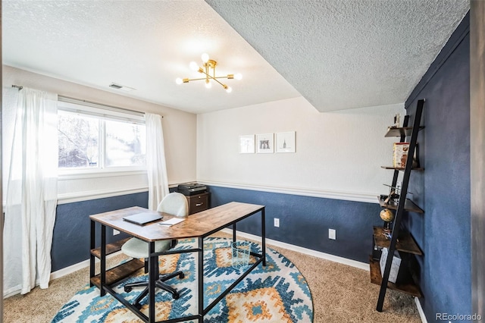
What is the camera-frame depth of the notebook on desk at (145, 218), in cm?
203.9
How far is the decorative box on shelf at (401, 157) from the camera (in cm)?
195.0
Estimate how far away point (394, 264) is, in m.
1.886
